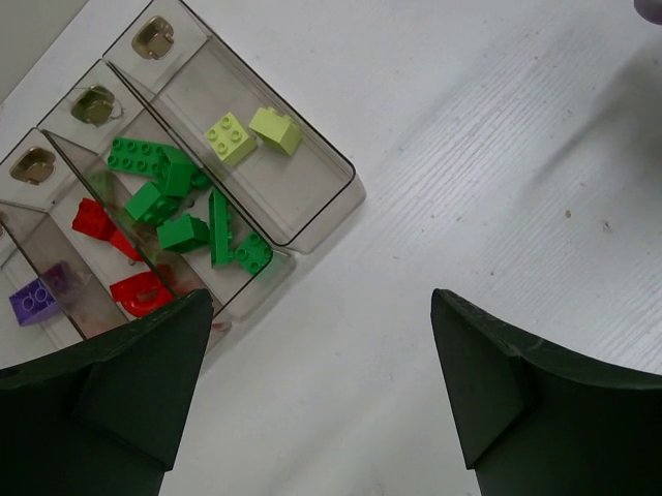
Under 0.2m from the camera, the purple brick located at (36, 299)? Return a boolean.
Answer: False
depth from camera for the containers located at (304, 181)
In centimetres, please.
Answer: 34.7cm from the camera.
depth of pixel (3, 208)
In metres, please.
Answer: Pixel (3, 208) sits about 0.352m away.
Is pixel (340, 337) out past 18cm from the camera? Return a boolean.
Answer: True
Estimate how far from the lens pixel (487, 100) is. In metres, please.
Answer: About 0.320m.
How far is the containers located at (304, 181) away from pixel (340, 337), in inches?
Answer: It's about 5.3in.
